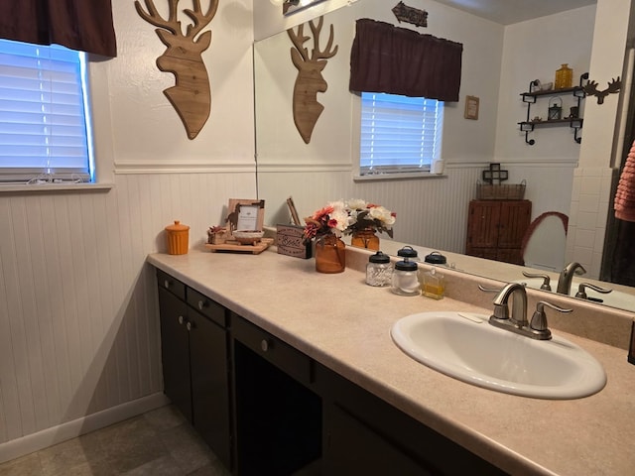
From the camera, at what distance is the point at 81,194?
1.85 metres

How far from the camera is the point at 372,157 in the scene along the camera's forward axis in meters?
1.98

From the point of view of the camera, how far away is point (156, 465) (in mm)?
1793

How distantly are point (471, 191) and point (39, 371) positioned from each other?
198 centimetres

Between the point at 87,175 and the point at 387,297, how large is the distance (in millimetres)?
1465

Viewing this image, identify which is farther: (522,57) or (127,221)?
(127,221)

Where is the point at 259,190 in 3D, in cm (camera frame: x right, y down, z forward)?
(-34, -28, 245)

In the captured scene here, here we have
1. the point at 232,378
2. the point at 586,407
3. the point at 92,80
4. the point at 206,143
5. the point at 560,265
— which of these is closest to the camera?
the point at 586,407

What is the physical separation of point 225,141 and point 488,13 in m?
1.40

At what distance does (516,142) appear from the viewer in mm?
1331

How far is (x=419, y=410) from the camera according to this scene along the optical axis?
0.80 meters

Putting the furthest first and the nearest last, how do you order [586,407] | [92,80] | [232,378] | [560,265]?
[92,80]
[232,378]
[560,265]
[586,407]

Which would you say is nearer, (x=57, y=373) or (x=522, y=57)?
(x=522, y=57)

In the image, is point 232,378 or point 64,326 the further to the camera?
point 64,326

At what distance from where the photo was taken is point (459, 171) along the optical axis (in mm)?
1565

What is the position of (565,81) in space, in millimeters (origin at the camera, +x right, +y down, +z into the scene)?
(705, -445, 1182)

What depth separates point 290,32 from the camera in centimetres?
224

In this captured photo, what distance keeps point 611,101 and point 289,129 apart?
1625 millimetres

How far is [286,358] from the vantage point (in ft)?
3.95

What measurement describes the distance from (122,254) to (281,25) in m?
1.42

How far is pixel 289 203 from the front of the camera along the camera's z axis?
2410 mm

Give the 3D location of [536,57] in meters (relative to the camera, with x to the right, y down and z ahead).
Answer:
(0.66, -0.55, 1.25)

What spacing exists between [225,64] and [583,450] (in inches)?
86.7
